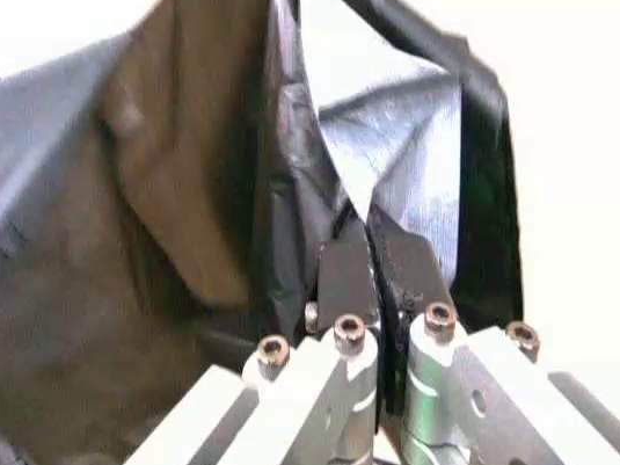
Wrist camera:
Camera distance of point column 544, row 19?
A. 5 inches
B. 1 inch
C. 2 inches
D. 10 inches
D
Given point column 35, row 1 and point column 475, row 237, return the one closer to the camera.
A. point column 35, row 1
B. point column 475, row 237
B
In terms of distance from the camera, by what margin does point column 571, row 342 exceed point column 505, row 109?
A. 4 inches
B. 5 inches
A
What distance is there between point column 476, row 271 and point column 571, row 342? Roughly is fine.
5 inches
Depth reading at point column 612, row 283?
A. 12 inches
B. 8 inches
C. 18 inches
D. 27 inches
A
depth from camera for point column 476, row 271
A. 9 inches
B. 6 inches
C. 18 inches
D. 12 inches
D
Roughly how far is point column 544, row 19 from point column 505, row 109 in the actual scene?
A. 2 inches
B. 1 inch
A
